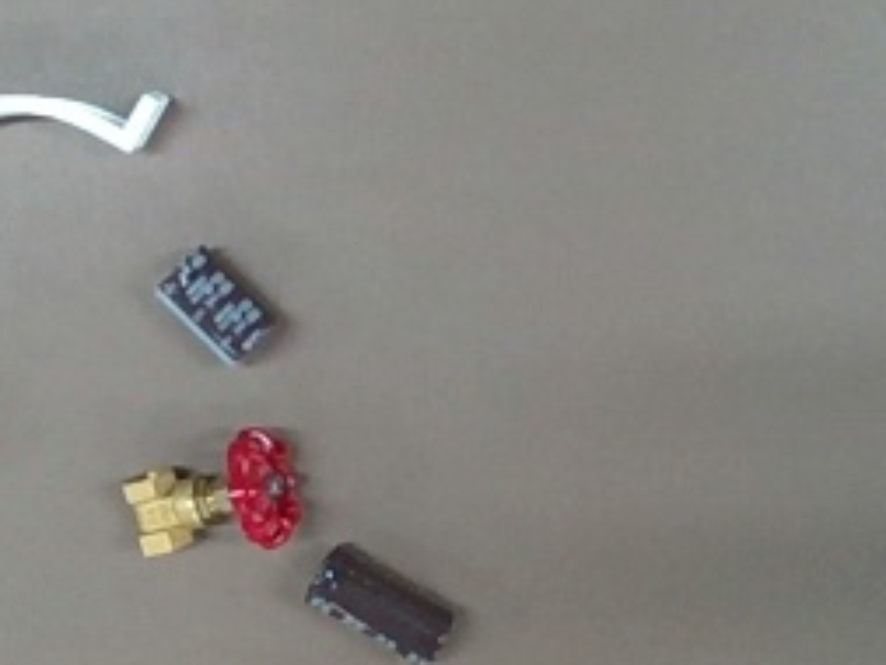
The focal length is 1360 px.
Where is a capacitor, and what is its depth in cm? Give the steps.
Position in the image: (386, 596)
Endpoints: (320, 568), (447, 642)
Size in the image = sqrt((447 - 320)^2 + (642 - 568)^2) = 147 px
Physical size ≈ 6.4 cm
Depth = focal length * physical size / size in the image = 1360 * 6.4 / 147 = 59.2 cm
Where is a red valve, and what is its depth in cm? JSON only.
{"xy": [222, 491], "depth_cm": 59.1}
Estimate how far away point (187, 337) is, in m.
0.602
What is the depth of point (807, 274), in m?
0.588
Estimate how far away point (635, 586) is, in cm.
61.0
